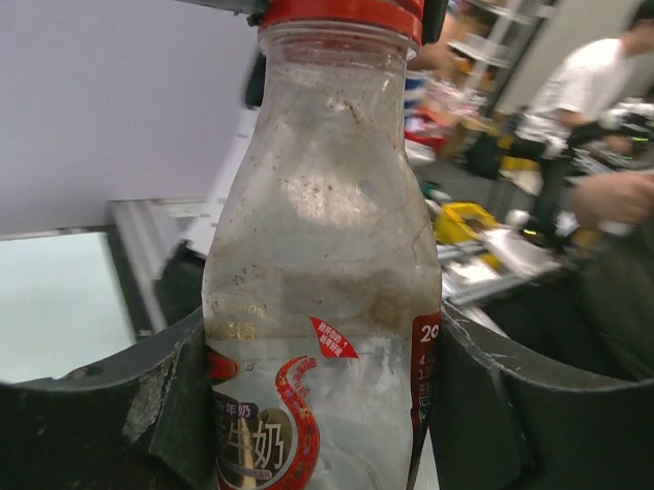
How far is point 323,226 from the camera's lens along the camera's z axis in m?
0.098

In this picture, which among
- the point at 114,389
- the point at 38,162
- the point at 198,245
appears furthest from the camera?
the point at 38,162

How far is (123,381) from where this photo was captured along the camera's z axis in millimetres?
67

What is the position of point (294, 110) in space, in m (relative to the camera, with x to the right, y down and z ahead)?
(-0.008, -0.035, 0.104)

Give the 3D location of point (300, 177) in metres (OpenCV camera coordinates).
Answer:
(-0.007, -0.017, 0.101)

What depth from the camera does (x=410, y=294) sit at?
0.339 feet

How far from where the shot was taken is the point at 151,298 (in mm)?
596

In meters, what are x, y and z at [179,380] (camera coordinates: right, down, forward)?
(-0.032, 0.029, 0.086)

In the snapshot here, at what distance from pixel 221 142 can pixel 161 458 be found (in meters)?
0.741

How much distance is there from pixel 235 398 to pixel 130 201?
2.412 feet

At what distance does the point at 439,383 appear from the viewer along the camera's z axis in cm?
10.9

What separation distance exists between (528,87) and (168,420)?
3.710 meters

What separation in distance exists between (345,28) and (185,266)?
1.421 feet

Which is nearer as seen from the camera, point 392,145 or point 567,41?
point 392,145

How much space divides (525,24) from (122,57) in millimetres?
3406

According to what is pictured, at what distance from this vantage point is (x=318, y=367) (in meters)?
0.098

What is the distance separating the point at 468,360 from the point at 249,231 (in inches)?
2.33

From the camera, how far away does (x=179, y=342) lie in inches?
3.66

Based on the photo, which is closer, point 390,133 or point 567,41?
point 390,133

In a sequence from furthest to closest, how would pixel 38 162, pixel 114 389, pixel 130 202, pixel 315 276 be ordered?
pixel 130 202
pixel 38 162
pixel 315 276
pixel 114 389

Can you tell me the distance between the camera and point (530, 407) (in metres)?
0.060

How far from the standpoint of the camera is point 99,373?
7.4 cm
